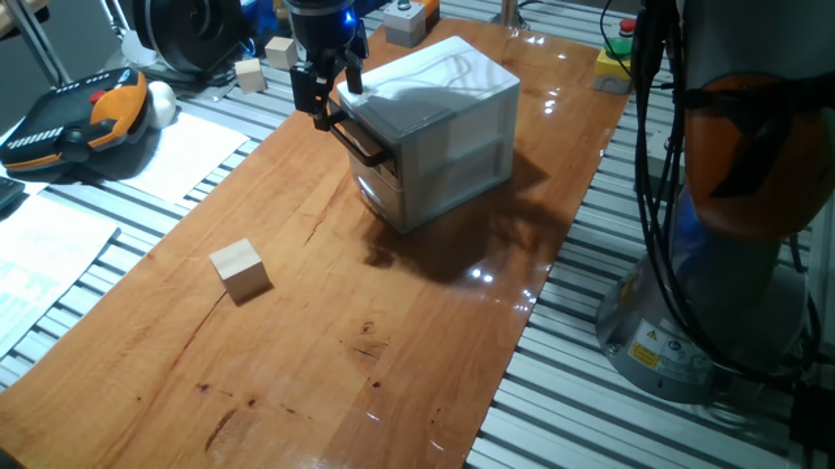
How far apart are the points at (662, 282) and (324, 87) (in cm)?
46.9
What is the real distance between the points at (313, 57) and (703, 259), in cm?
50.9
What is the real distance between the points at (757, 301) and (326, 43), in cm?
56.6
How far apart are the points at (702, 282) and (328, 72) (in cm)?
50.4
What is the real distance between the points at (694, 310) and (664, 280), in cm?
4.5
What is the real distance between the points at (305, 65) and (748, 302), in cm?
57.1
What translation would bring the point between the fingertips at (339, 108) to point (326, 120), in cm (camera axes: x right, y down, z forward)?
-1.1, 2.5, -4.4
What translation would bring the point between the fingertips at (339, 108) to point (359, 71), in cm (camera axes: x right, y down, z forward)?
2.7, -5.1, -0.4
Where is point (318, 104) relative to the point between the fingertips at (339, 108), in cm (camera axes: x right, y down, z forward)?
-1.7, 1.0, -7.0
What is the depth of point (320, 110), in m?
0.767
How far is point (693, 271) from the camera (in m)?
0.662
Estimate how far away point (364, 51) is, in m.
0.819
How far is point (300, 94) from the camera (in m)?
0.738
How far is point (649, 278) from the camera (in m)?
0.706
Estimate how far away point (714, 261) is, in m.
0.656
